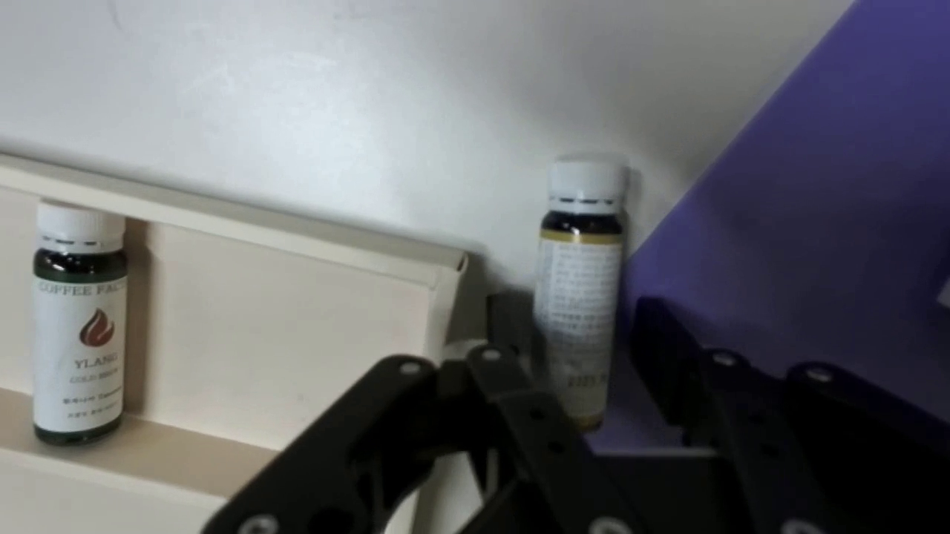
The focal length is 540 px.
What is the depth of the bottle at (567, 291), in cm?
15.0
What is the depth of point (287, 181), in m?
0.173
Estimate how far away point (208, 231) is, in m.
0.167
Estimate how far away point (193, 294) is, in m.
0.185
